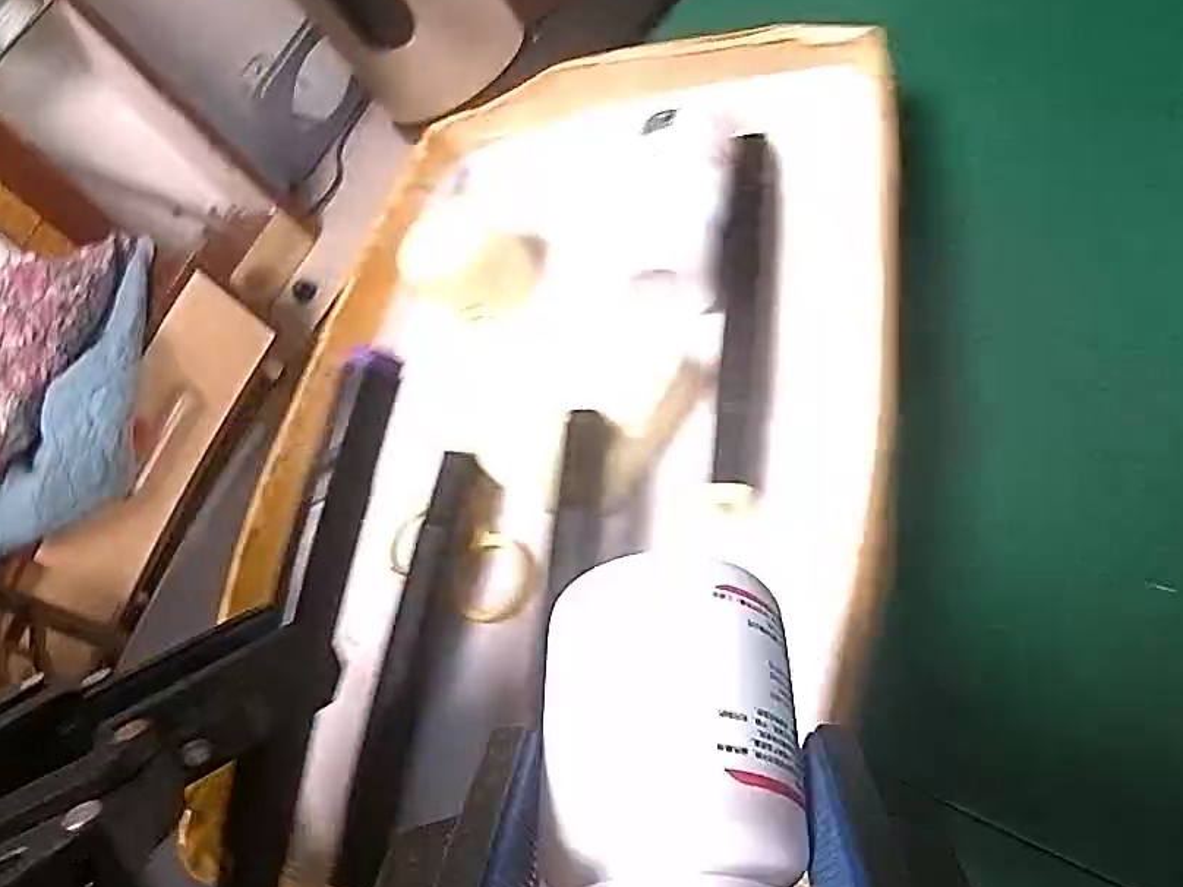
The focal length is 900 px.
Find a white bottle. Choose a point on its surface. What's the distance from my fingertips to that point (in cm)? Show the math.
Where the fingertips would meet: pixel (666, 774), depth ≈ 12.9 cm
White bottle: pixel (672, 848), depth ≈ 9.0 cm
Ahead = object depth - fingertip depth = 9.0 - 12.9 = -3.9 cm
Right of the fingertips ≈ 0.0 cm
Down from the fingertips ≈ -0.3 cm
Distance = sqrt(ahead^2 + right^2 + down^2) = sqrt((-3.9)^2 + 0.0^2 + (-0.3)^2) = 3.9 cm
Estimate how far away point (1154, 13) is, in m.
0.239
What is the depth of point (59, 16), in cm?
112.7
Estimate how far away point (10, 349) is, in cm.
110.2
